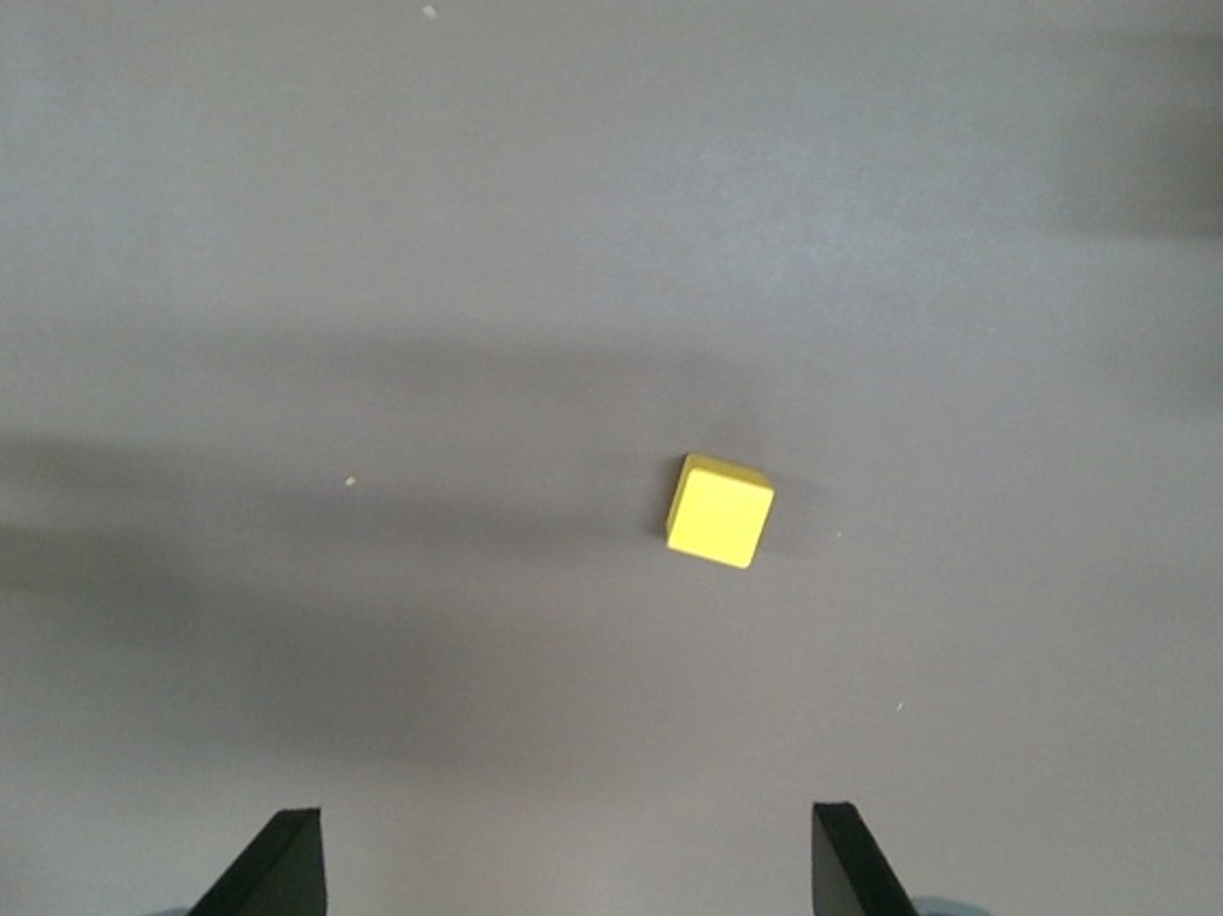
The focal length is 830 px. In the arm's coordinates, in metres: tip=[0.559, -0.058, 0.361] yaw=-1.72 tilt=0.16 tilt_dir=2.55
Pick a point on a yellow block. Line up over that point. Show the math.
Yellow block: pixel (719, 505)
Going straight down, the gripper lands at: (639, 461)
Error right in the picture ≈ 0.047 m
Error up in the picture ≈ -0.016 m
Picture right, in the arm's axes = (cos(yaw), sin(yaw)) = (cos(-1.72), sin(-1.72)) = (-0.149, -0.989)
Picture up, in the arm's axes = (-sin(yaw), cos(yaw)) = (0.989, -0.149)
Move = error right * picture right + error up * picture up = 0.047 * (-0.149, -0.989) + (-0.016) * (0.989, -0.149) = (-0.023, -0.044) m
New position = tip + move = (0.559, -0.058) + (-0.023, -0.044) = (0.536, -0.102) m
Distance to move = sqrt((-0.023)^2 + (-0.044)^2) = 0.050 m
Lined up to begin with (within 0.02 m)? 0.050 >= 0.02, so no
